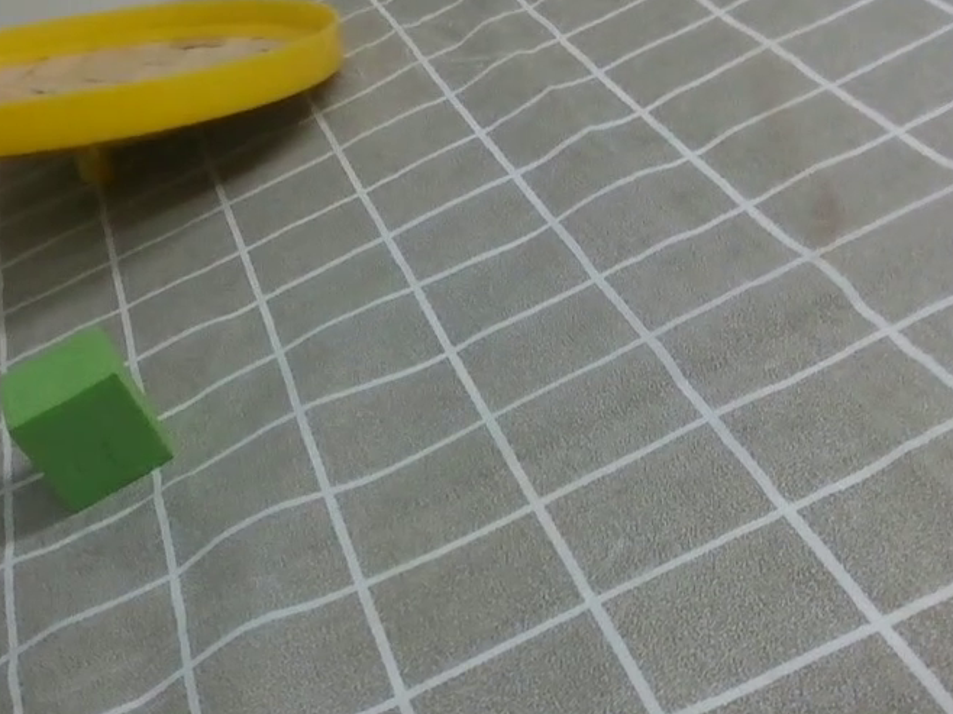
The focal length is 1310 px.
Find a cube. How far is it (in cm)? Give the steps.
Pixel: (74, 407)
Edges: (42, 352), (117, 489)
Size in pixels = sqrt((117 - 42)^2 + (489 - 352)^2) = 156 px
Physical size: about 4.8 cm
Distance from the camera = focal length * physical size / size in pixels = 1310 * 4.8 / 156 = 40.3 cm
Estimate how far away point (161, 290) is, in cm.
48.7
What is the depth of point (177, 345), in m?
0.45
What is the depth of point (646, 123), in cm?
44.6
